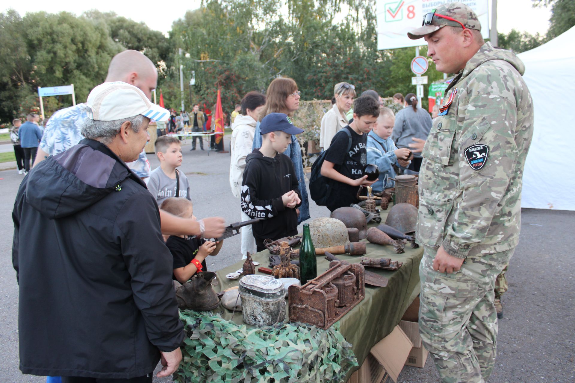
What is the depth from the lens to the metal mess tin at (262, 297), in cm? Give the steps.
Opposite edges: (259, 274), (259, 327)
True size across the line of sight ≈ 24.3 cm
Apparent size = 327 - 274 = 53 px
Focal length ≈ 400 px
Depth = focal length * true size / apparent size = 400 * 24.3 / 53 = 183.4 cm
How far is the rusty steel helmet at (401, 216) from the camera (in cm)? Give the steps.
Opposite edges: (386, 218), (417, 218)
True size across the line of sight ≈ 24.9 cm
Apparent size = 417 - 386 = 31 px
Depth = focal length * true size / apparent size = 400 * 24.9 / 31 = 321.3 cm
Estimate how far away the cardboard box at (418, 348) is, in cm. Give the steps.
Opposite edges: (410, 321), (417, 367)
True size across the line of sight ≈ 35.2 cm
Apparent size = sqrt((417 - 410)^2 + (367 - 321)^2) = 47 px
Depth = focal length * true size / apparent size = 400 * 35.2 / 47 = 299.6 cm
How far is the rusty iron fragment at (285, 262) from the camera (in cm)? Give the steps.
Opposite edges: (286, 241), (286, 277)
True size across the line of sight ≈ 21.5 cm
Apparent size = 277 - 241 = 36 px
Depth = focal length * true size / apparent size = 400 * 21.5 / 36 = 238.9 cm
